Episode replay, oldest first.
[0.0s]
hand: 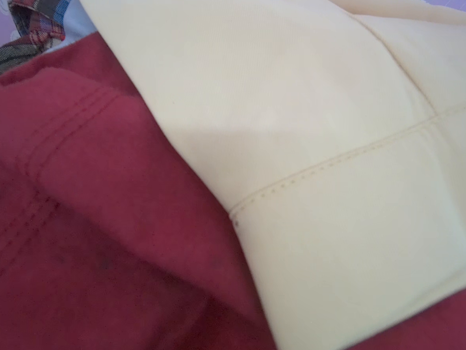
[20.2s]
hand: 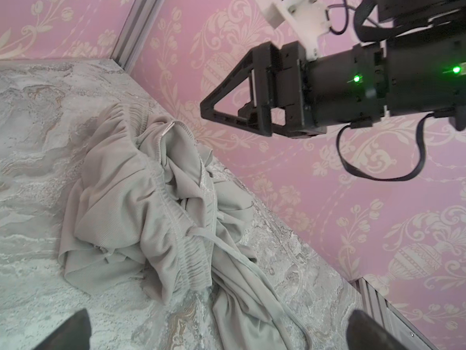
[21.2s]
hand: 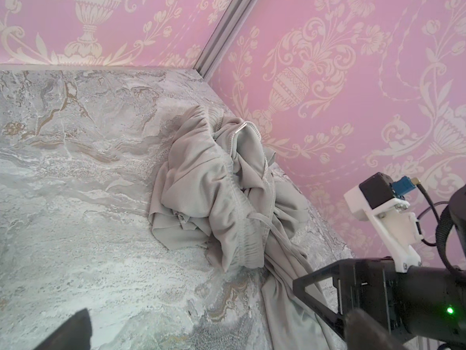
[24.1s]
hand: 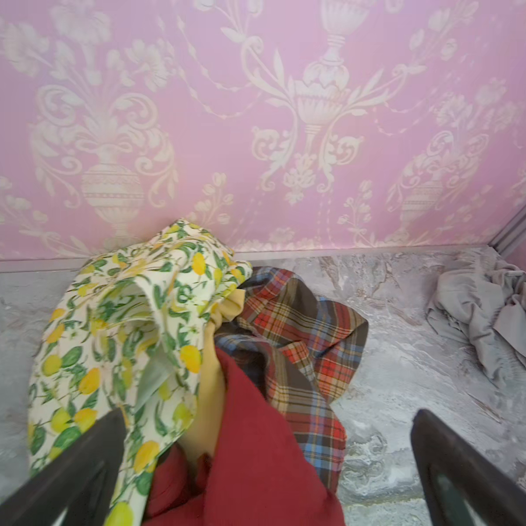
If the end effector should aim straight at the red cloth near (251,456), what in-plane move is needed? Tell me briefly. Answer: 10 millimeters left and 125 millimeters down should do it.
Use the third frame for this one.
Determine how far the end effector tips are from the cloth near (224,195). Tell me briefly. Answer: The fingertips are 229 millimeters from the cloth near (224,195).
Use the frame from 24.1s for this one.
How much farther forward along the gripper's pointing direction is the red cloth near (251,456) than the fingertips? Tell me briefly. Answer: Around 68 millimeters forward.
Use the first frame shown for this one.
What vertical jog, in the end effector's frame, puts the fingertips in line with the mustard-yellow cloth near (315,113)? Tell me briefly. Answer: Moving 67 millimeters up aligns it.
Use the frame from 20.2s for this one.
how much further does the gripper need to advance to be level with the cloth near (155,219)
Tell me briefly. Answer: About 155 millimeters.
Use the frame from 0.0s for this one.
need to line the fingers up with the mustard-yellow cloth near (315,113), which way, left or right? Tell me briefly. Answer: Right, no doubt.
